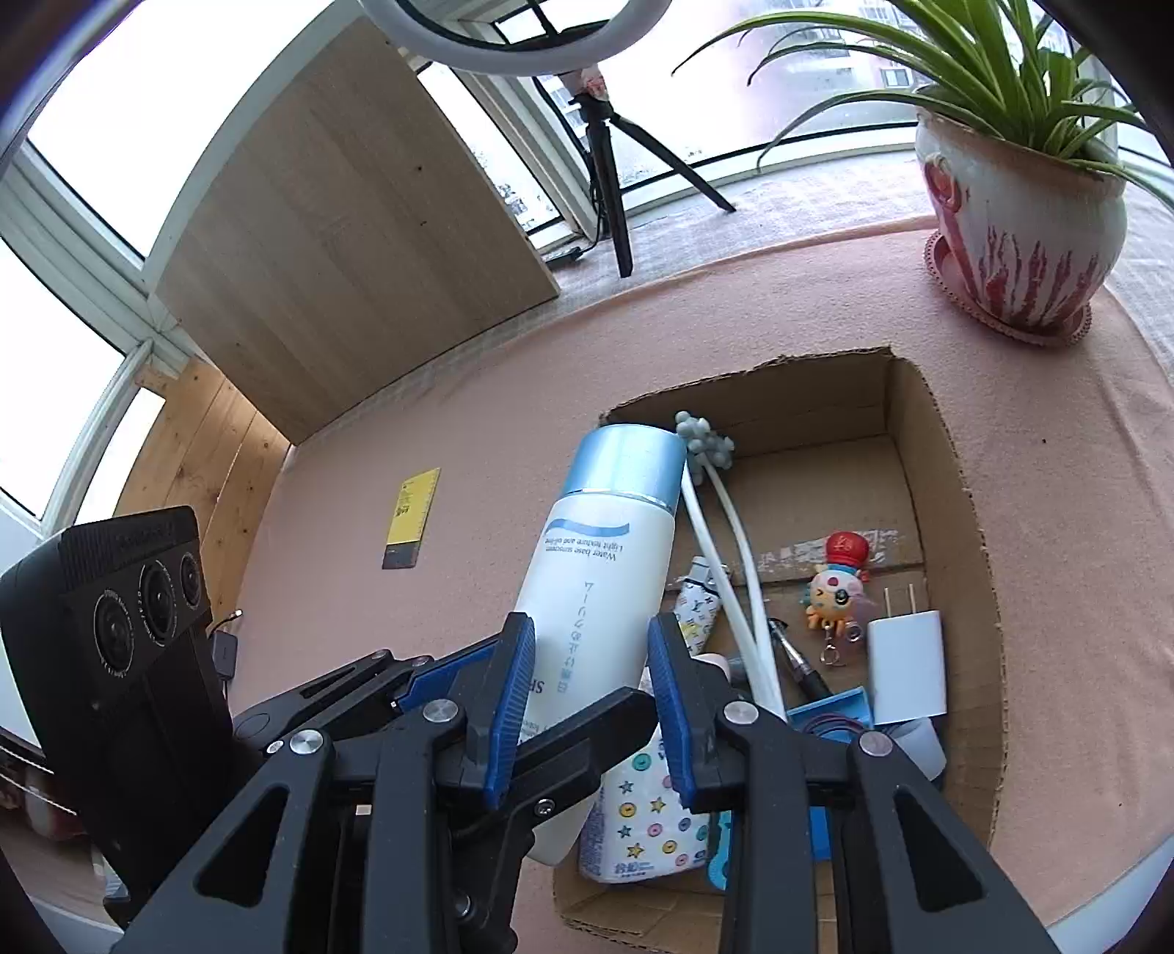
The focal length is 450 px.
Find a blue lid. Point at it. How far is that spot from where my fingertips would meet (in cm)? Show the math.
Where the fingertips would meet: at (593, 634), depth: about 12.9 cm
Blue lid: at (617, 459), depth: about 13.2 cm
Forward = object depth - fingertip depth = 13.2 - 12.9 = 0.3 cm
Right of the fingertips: about 0.7 cm
Down from the fingertips: about -5.1 cm
Total distance = sqrt(forward^2 + right^2 + down^2) = sqrt(0.3^2 + 0.7^2 + (-5.1)^2) = 5.2 cm
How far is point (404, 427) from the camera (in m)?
0.469
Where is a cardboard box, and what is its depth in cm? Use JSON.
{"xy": [841, 439], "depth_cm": 22.1}
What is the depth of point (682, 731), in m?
0.071
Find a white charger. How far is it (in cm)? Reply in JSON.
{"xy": [907, 657], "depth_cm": 14.5}
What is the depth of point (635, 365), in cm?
33.6
